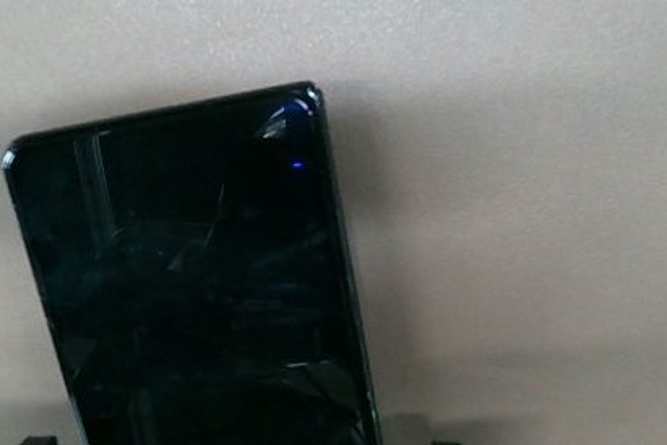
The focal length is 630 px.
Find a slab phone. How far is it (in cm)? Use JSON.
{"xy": [208, 340], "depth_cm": 13.1}
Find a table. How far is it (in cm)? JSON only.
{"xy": [541, 65], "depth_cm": 13.4}
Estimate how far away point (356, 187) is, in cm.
14.2
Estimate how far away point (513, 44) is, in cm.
13.4
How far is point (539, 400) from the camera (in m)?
0.154
